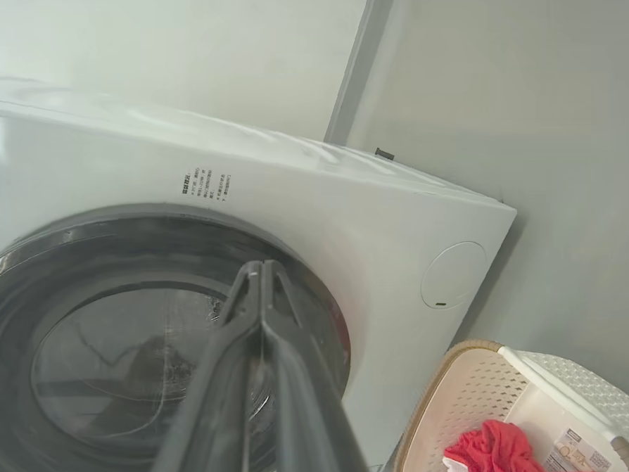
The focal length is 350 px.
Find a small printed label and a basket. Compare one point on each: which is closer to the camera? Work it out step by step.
Small printed label: pixel (205, 184), depth ~ 37.1 cm
Basket: pixel (618, 427), depth ~ 27.0 cm
Depths: 27.0 < 37.1
Closer to the camera: basket
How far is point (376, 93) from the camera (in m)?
0.976
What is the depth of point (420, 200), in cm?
44.4
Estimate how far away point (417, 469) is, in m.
0.492
